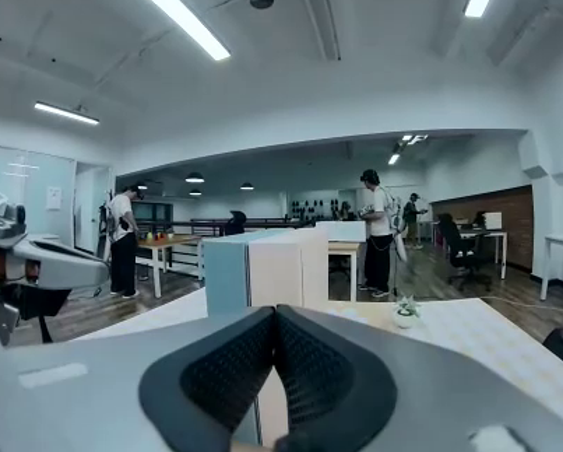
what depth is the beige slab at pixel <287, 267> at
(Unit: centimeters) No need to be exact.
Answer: approx. 23 centimeters
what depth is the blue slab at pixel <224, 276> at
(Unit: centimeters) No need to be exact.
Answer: approx. 25 centimeters
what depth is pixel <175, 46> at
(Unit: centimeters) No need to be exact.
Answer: approx. 228 centimeters
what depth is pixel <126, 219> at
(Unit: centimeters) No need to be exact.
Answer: approx. 254 centimeters
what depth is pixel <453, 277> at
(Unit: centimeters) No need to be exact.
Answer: approx. 274 centimeters
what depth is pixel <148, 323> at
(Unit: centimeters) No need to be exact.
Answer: approx. 59 centimeters
